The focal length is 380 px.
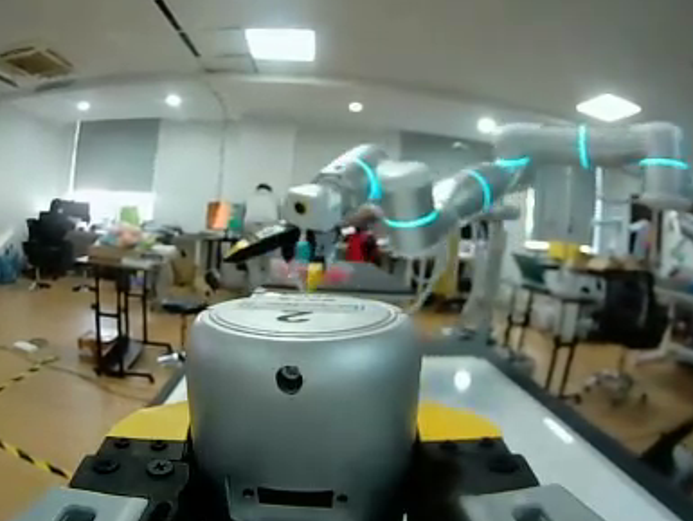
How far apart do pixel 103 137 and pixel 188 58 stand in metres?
2.165

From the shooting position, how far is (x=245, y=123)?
15.284 ft

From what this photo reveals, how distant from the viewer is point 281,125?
15.489 ft

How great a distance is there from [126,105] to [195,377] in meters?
5.380

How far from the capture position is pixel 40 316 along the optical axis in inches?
106.24

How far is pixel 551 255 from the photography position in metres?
4.662

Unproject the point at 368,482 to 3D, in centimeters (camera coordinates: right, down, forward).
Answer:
(0.6, 4.7, 7.2)

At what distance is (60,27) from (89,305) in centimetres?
279.8

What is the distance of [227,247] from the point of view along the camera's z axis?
4.705 m

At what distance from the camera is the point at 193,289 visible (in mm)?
3488

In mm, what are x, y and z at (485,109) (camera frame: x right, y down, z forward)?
(1733, -1817, 4205)

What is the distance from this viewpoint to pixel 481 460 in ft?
0.238

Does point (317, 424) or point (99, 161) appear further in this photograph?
point (99, 161)

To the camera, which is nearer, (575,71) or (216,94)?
(575,71)

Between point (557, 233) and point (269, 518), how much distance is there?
17.422 ft

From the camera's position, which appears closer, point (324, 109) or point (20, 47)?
point (20, 47)

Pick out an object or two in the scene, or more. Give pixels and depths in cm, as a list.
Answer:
- probe (303, 356): 6.8 cm

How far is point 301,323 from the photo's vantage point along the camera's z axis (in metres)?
0.077
